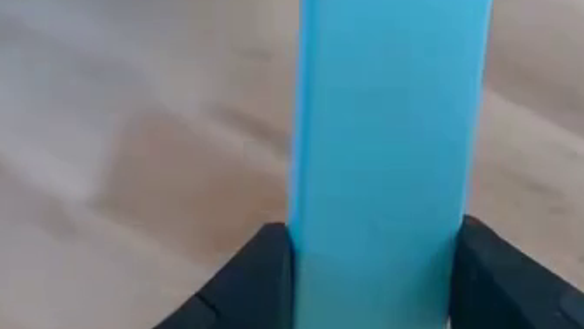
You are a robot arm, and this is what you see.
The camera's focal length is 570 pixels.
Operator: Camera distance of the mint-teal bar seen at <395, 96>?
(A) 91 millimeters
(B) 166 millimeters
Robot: A
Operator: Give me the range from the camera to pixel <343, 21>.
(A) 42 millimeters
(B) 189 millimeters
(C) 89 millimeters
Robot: C
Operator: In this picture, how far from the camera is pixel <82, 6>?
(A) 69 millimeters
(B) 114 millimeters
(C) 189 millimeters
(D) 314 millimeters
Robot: C
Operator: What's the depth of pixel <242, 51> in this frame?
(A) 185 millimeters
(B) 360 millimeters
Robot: A
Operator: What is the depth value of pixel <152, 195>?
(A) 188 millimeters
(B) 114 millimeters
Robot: A
